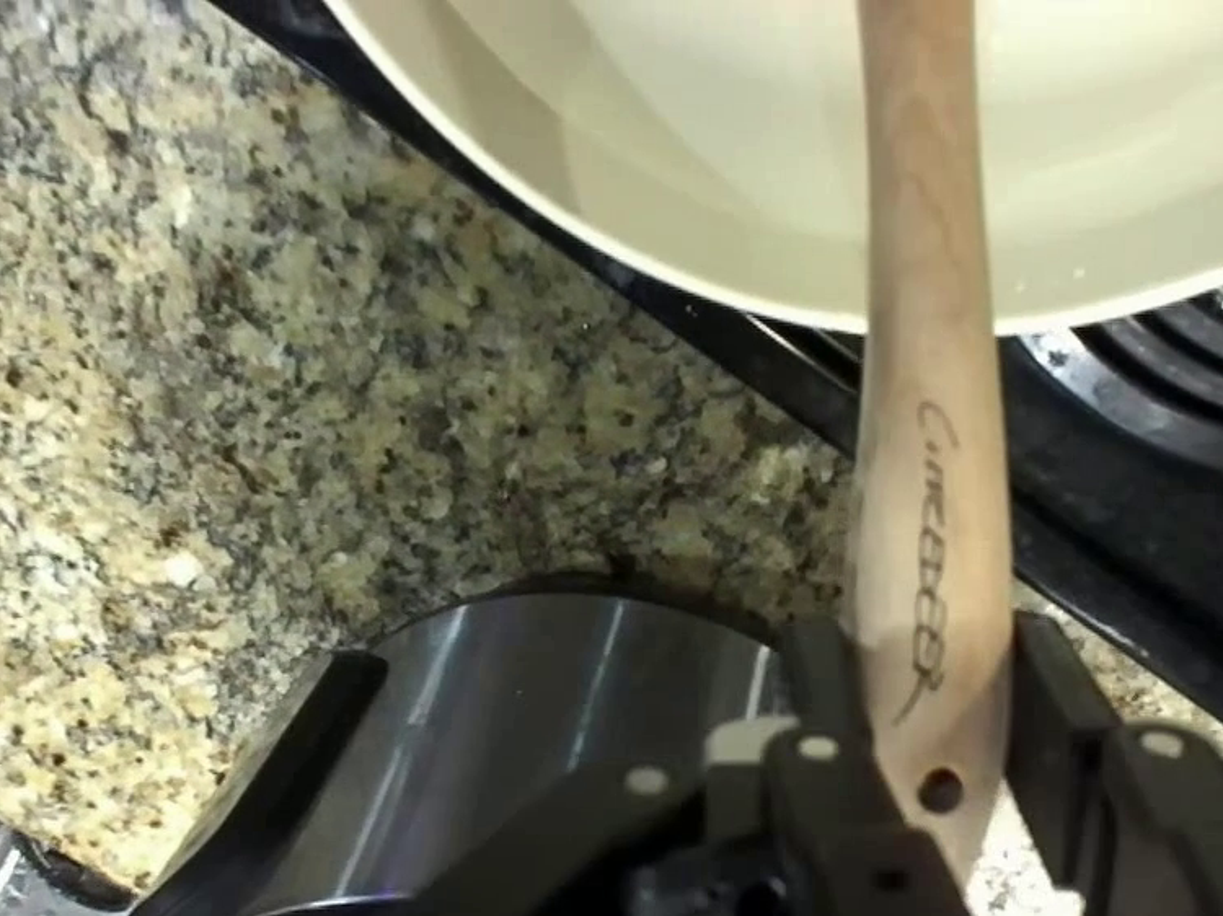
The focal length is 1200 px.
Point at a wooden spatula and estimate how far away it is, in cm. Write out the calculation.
Location: (935, 471)
Opposite edges: (858, 444), (1006, 444)
Size in the image = 1006 - 858 = 148 px
Actual size ≈ 2.0 cm
Distance = focal length · actual size / size in the image = 1200 · 2.0 / 148 = 16.2 cm
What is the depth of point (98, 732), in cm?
50.2
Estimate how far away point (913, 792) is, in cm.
15.8
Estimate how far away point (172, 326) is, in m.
0.402
